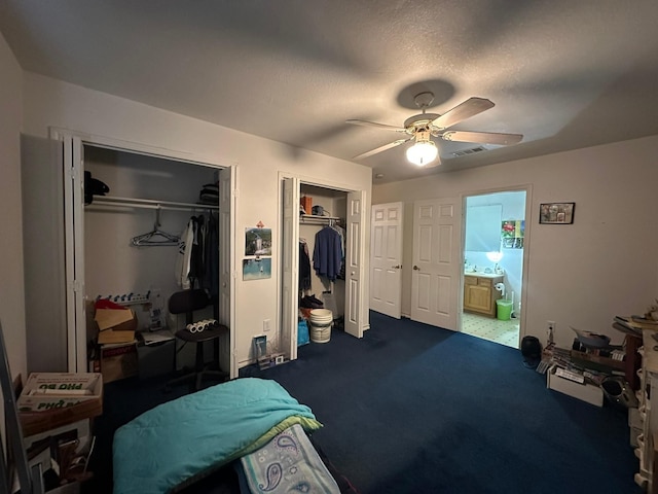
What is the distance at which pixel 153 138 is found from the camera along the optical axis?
2268mm

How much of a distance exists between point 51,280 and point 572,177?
5.00 meters

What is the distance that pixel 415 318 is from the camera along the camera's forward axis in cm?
464

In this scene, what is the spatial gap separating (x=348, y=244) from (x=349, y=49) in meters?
2.71

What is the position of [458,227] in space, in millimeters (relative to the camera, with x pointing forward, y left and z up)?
(4074, -1955, 288)

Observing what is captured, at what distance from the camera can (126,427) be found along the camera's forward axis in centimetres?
135

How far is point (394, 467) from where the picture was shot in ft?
5.62

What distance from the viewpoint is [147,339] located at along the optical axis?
2.67 m

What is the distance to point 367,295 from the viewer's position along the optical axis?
402cm

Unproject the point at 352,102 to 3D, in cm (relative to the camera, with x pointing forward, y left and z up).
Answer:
(206, -18, 111)

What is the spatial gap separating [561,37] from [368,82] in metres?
1.01

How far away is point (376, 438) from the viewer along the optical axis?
1949mm

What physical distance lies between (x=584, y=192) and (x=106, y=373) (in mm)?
5287

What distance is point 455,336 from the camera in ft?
13.0

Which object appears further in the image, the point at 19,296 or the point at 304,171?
the point at 304,171

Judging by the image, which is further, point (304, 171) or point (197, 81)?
point (304, 171)

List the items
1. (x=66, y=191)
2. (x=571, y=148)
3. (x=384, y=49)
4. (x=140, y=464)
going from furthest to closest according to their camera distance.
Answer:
(x=571, y=148), (x=66, y=191), (x=384, y=49), (x=140, y=464)

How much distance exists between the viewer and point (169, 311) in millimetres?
2867

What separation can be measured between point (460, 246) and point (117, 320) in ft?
14.1

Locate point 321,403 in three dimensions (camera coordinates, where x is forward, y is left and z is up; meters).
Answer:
(2.32, 0.07, -1.35)

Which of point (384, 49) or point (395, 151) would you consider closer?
point (384, 49)

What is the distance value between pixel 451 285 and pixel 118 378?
4.26 m

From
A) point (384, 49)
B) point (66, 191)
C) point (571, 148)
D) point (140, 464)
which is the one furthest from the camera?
point (571, 148)
